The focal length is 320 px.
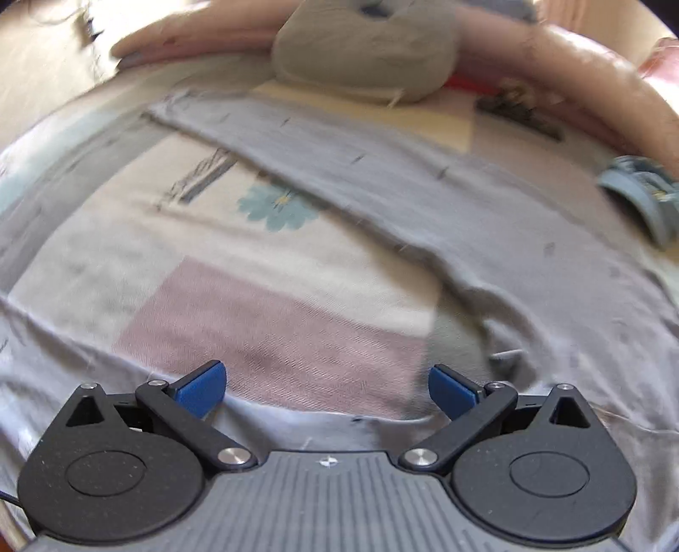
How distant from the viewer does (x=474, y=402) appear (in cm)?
9.1

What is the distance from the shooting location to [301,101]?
0.385 m

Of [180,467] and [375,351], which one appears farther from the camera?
[375,351]

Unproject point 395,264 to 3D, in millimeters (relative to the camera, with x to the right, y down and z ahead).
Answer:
(43, -19, 207)

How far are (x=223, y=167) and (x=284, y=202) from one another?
9.2cm

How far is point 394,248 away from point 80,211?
30.8cm

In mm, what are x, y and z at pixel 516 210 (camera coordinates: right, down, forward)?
(170, -75, 248)

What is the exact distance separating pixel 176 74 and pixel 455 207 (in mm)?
729

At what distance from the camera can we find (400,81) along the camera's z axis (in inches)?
14.56

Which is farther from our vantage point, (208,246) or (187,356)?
(208,246)

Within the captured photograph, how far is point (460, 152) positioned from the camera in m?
0.306

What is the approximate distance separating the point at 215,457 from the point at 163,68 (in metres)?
1.012

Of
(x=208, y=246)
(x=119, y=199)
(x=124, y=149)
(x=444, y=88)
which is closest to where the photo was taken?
(x=208, y=246)

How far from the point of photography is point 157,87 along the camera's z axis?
505 millimetres

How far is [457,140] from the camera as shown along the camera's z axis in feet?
1.074

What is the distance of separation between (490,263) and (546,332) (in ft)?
0.217

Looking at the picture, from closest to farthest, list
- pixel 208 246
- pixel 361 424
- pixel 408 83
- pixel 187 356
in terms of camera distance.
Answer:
pixel 361 424 < pixel 187 356 < pixel 208 246 < pixel 408 83

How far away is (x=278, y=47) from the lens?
1.362 feet

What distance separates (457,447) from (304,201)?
0.222m

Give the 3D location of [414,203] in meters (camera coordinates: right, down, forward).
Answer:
(0.069, -0.073, 0.246)

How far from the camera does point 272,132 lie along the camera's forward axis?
322mm

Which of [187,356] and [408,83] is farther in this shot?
[408,83]

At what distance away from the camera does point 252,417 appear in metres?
0.138
